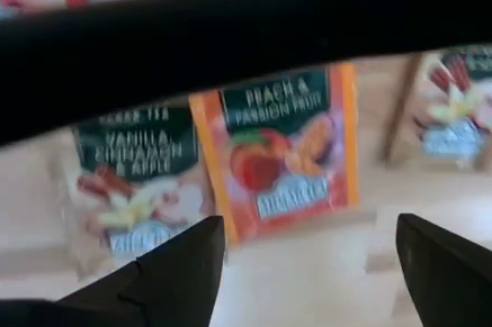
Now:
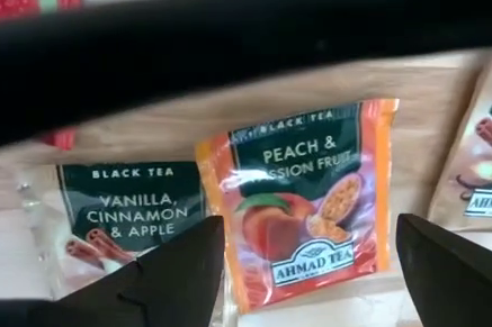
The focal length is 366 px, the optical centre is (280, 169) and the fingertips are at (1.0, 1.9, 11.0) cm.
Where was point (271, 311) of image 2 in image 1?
[258, 242]
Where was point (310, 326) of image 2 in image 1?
[292, 257]
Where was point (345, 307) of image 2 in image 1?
[321, 238]
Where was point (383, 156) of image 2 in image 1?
[349, 100]
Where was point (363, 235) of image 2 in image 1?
[334, 171]
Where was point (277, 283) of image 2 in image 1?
[262, 217]
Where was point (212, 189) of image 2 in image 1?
[202, 129]
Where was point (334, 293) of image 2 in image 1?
[312, 225]
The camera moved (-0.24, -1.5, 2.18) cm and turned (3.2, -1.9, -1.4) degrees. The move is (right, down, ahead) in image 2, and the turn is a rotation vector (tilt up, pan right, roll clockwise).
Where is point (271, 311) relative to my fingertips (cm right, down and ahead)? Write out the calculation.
In image 1: (258, 242)
Lens distortion: small
Without the rotation = (258, 242) rotated by (-3.2, 1.9, 1.4) degrees = (268, 263)
Disparity in y = 263 - 311 = -48 px
Pixels from centre = 263 - 169 = 94 px
Depth = (focal length × move down - pixels from centre × move ahead) / disparity = (366 × (-1.5) - 94 × 2.18) / (-48) = (-549 - 204.92) / (-48) = -753.92 / (-48) = 15.7 cm
Right of the camera = (x - centre x) × depth / focal length = (271 - 280) × 15.7 / 366 = -0.4 cm
Down from the camera = (y - centre y) × depth / focal length = (311 - 169) × 15.7 / 366 = 6.1 cm
From the fingertips = (right, down, depth) - fingertips = (-0.4, 6.1, 15.7) - (1.0, 1.9, 11.0) = (-1.4, 4.2, 4.7) cm
Between the fingers? no
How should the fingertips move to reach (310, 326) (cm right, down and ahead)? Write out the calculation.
In image 1: (292, 257)
Lens distortion: small
Without the rotation = (292, 257) rotated by (-3.2, 1.9, 1.4) degrees = (302, 280)
Disparity in y = 280 - 326 = -46 px
Pixels from centre = 280 - 169 = 111 px
Depth = (focal length × move down - pixels from centre × move ahead) / disparity = (366 × (-1.5) - 111 × 2.18) / (-46) = (-549 - 241.98) / (-46) = -790.98 / (-46) = 17.2 cm
Right of the camera = (x - centre x) × depth / focal length = (310 - 280) × 17.2 / 366 = 1.4 cm
Down from the camera = (y - centre y) × depth / focal length = (326 - 169) × 17.2 / 366 = 7.4 cm
From the fingertips = (right, down, depth) - fingertips = (1.4, 7.4, 17.2) - (1.0, 1.9, 11.0) = (0.4, 5.5, 6.2) cm
Between the fingers? no
